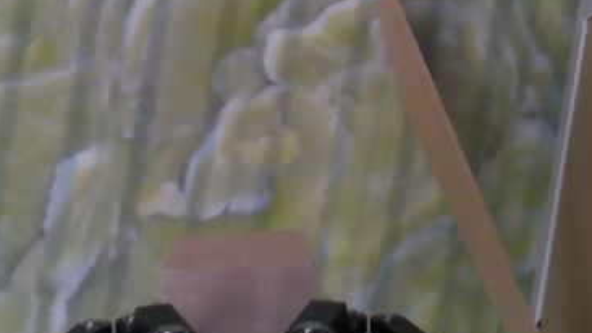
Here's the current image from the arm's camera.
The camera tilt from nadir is 9 deg.
